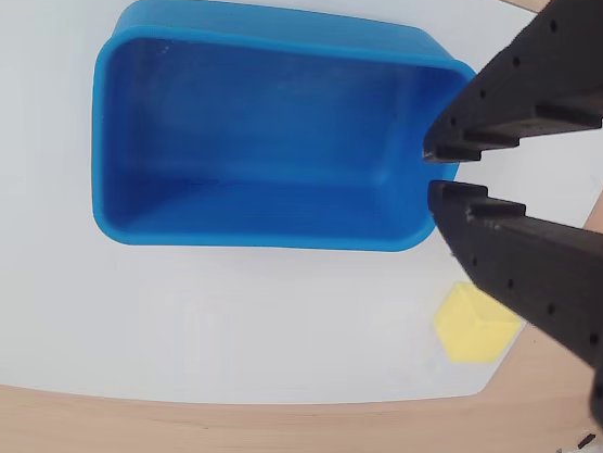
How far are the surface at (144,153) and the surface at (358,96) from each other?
0.154 m.
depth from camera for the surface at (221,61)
0.245 m.
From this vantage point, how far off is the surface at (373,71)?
0.267 m.
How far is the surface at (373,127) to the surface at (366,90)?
0.027 m.
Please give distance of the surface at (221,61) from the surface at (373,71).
0.102 m.
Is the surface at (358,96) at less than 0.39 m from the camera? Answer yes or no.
Yes.
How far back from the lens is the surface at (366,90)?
0.273 m.
